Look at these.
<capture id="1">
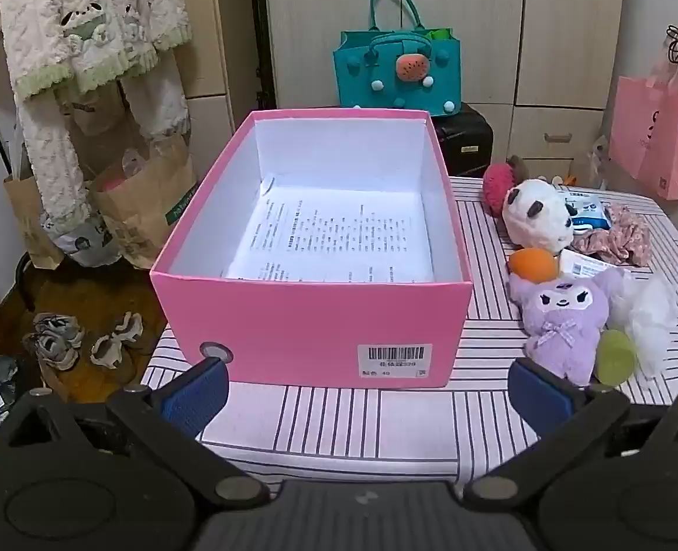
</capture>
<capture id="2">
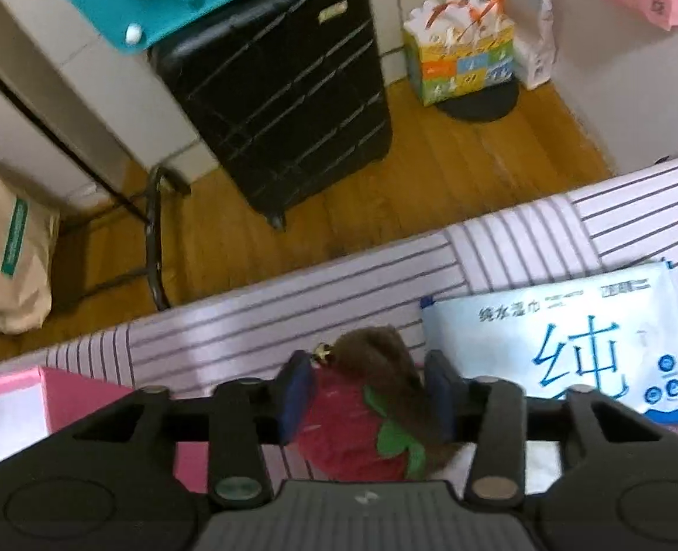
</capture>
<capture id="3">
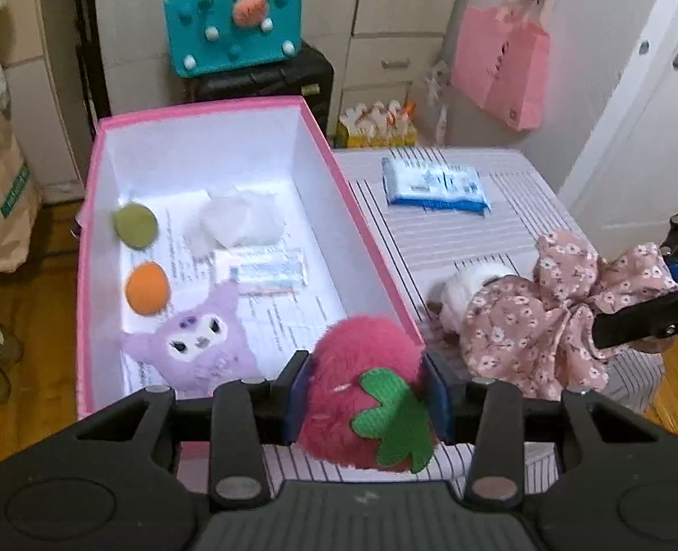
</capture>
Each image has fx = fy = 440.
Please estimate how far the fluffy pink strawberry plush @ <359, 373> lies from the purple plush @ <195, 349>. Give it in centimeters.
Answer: 20.6
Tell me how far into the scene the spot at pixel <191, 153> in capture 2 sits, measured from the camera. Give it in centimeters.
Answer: 100.3
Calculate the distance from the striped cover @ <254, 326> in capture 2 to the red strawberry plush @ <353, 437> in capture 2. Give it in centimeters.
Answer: 9.6
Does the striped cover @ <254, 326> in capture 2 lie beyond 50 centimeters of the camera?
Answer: no
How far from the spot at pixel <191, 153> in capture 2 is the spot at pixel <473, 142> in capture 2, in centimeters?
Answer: 68.9
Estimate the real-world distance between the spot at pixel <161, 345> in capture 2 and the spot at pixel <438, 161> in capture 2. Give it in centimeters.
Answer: 88.6
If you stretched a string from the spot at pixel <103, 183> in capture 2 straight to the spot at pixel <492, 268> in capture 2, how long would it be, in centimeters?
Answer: 73.4
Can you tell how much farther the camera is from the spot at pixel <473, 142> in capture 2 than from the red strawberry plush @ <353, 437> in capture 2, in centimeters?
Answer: 85.0
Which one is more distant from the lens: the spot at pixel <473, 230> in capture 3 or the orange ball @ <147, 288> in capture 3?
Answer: spot at pixel <473, 230> in capture 3
